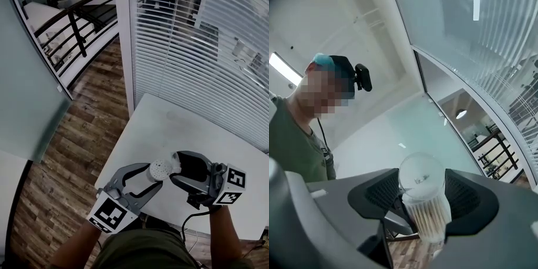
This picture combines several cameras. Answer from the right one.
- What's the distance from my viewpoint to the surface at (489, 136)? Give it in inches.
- That's 46.1 in.
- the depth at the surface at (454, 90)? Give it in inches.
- I'd say 62.1 in.
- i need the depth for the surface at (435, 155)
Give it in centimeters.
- It's roughly 124.2 cm from the lens.
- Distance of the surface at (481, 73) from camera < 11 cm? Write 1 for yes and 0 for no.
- 0
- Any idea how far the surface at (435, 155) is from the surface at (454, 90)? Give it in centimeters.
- It's about 148.5 cm.
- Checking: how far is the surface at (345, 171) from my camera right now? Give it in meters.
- Maybe 1.878 m.
